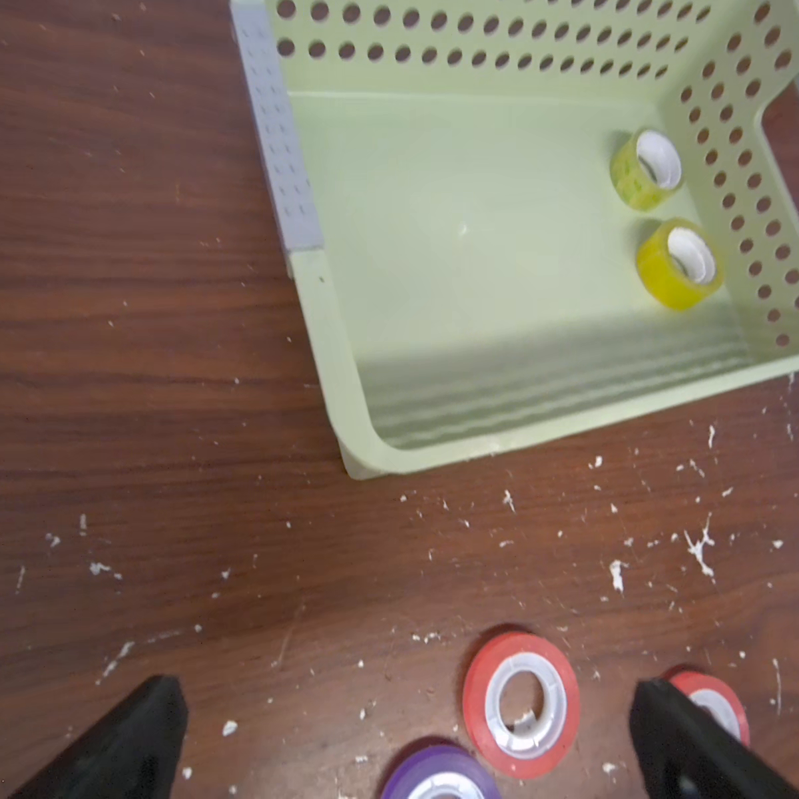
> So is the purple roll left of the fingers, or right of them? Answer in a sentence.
To line up with the purple roll, the gripper must shift right.
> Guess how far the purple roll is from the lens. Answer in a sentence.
From where the picture was taken, the purple roll is about 0.182 m away.
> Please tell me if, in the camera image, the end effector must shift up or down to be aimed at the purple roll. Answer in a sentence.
In the gripper's camera frame, the direction toward the purple roll is down.
